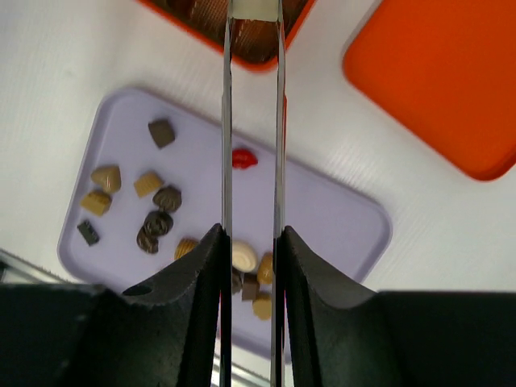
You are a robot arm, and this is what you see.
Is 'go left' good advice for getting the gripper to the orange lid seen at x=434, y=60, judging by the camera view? no
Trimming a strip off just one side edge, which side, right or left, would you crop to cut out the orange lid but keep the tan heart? right
